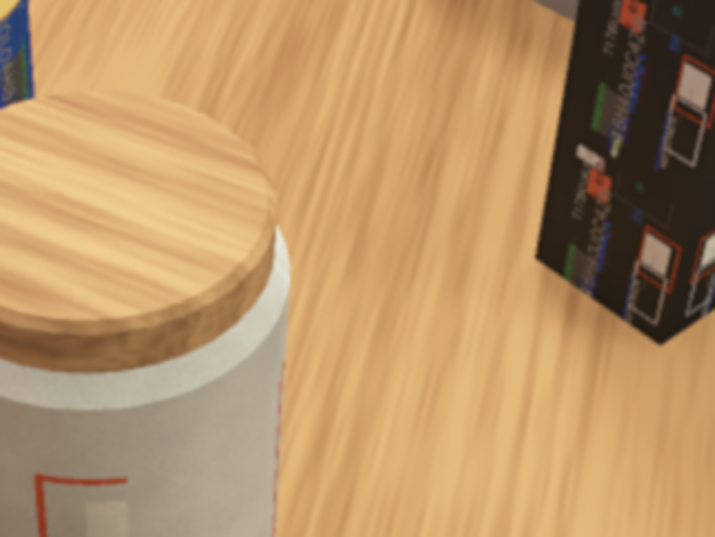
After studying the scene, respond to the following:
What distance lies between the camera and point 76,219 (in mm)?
382

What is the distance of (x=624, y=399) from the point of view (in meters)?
0.551

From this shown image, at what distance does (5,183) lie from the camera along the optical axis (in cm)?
38.9

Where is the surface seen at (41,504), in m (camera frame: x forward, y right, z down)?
(0.390, -0.067, 0.050)

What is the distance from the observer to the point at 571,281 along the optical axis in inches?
23.04

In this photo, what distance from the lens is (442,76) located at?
664 millimetres

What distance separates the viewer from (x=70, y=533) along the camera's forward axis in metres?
0.395

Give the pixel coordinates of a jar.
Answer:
(99, 404)

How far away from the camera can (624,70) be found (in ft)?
1.730

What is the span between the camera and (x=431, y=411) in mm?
543
